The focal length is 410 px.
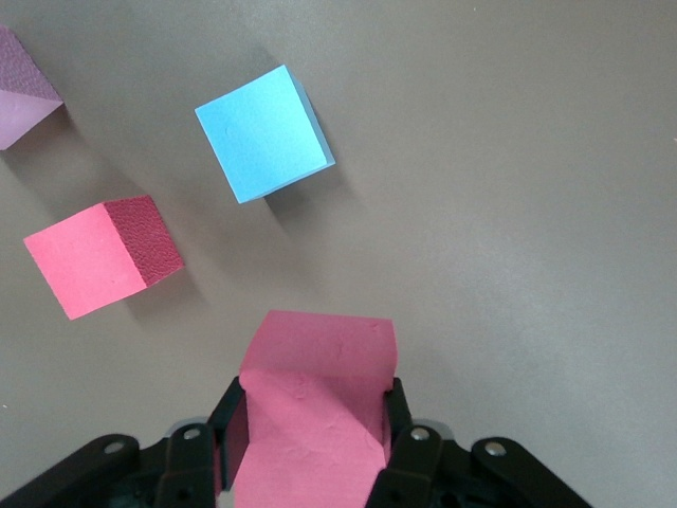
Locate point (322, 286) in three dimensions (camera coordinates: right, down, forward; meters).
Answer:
(-0.015, 0.022, 0.319)

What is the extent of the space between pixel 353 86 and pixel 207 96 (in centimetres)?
10.4

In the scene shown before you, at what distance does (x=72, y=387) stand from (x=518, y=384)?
1.235 feet

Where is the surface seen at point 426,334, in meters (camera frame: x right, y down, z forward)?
(0.067, 0.060, 0.324)

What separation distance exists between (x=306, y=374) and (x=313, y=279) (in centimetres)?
18.1

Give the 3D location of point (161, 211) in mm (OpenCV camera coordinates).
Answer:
(-138, -36, 312)

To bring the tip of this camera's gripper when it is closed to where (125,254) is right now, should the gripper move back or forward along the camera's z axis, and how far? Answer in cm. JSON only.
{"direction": "forward", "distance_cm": 9.4}

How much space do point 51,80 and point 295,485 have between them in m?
0.322

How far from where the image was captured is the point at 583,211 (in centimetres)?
29.6

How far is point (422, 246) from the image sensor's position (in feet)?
1.009

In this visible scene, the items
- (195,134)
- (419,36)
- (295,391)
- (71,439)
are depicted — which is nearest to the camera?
(295,391)

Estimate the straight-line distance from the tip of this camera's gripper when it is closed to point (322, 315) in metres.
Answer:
0.040

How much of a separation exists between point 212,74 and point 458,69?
172 mm

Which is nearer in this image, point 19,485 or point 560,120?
point 560,120

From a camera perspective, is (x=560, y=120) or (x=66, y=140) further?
(x=66, y=140)

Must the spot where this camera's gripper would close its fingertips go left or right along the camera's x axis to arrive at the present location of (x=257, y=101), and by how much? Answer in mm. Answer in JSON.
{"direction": "left", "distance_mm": 38}

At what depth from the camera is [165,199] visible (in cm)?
30.9

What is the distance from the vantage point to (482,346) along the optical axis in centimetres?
32.3

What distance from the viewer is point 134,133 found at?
29.9 centimetres

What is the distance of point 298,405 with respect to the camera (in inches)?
5.51

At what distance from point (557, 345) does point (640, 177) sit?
137 millimetres

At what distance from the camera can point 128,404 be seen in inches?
13.84

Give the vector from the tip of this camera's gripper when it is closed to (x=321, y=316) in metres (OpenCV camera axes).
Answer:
(0.001, -0.037, 0.012)

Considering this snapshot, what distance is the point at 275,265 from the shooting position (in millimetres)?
317

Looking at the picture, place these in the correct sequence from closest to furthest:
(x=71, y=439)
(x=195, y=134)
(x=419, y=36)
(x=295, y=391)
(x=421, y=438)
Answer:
(x=421, y=438)
(x=295, y=391)
(x=419, y=36)
(x=195, y=134)
(x=71, y=439)

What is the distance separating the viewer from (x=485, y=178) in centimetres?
29.4

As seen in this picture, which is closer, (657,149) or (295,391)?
(295,391)
